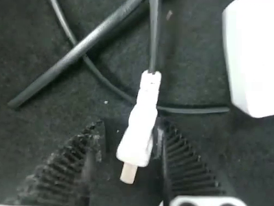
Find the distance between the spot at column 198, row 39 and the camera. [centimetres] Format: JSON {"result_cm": 11.5}
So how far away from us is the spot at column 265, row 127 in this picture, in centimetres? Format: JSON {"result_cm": 13.0}
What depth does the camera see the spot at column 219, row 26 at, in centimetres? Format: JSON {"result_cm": 11.4}
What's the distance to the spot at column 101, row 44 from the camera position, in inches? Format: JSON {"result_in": 4.5}
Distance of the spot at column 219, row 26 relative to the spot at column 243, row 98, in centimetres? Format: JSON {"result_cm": 3.4}
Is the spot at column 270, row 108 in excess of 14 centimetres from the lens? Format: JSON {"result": false}
